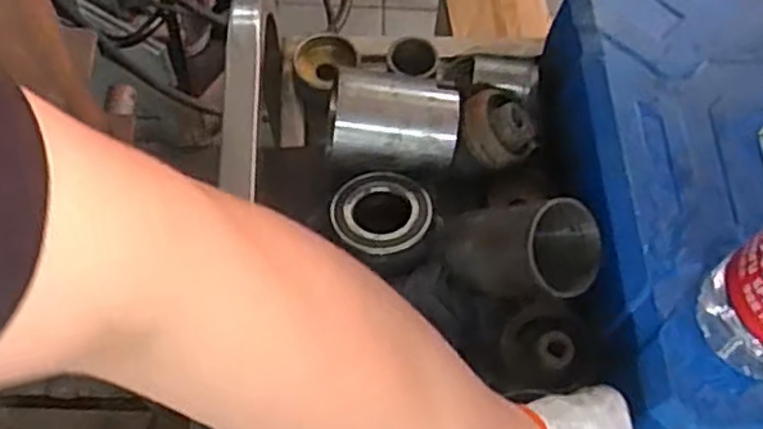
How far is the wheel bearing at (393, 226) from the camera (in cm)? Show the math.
Edges: (329, 213), (434, 214)
Actual span ~ 8.4 cm
Span in pixels = sqrt((434 - 329)**2 + (214 - 213)**2) = 105 px
Focal length ~ 770 px
Distance = focal length * actual span / span in pixels = 770 * 8.4 / 105 = 61.6 cm
